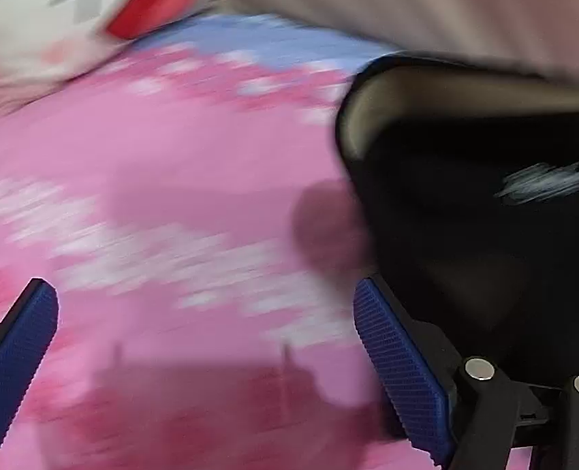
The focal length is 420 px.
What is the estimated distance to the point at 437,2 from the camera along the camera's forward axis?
1.413ft

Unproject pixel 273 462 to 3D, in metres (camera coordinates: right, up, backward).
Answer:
(-0.003, -0.112, -0.186)

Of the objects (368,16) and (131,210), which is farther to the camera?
(368,16)

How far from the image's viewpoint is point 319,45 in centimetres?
50.2

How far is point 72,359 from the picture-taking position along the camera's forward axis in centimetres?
20.6

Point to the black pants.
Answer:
(511, 231)

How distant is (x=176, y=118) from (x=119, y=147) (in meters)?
0.07

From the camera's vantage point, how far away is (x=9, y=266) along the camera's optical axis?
24.0cm

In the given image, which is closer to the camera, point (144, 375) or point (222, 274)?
point (144, 375)

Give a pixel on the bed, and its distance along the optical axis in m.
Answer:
(82, 231), 0.269 m

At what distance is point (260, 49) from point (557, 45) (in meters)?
0.39

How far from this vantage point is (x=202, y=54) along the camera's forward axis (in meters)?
0.47

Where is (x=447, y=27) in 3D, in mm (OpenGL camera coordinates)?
(211, 246, -457)

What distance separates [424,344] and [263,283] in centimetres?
17.6

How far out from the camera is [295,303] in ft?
0.82

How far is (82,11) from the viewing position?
35.8 cm

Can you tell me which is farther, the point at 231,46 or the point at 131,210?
the point at 231,46

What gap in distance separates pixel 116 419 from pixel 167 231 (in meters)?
0.13

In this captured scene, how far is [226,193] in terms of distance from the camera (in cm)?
30.9
